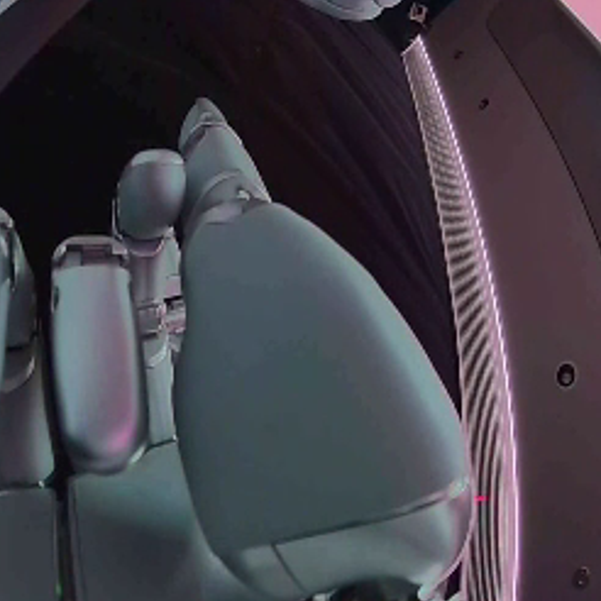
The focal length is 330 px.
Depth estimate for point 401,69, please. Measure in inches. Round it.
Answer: The depth is 96in.
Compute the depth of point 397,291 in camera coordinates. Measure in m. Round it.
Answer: Estimated at 1.19m.
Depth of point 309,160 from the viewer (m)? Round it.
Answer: 1.02m, roughly.
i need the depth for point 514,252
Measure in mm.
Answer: Point 514,252 sits about 1496mm away.
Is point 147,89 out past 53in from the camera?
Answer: Nope
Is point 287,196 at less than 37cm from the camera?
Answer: Nope
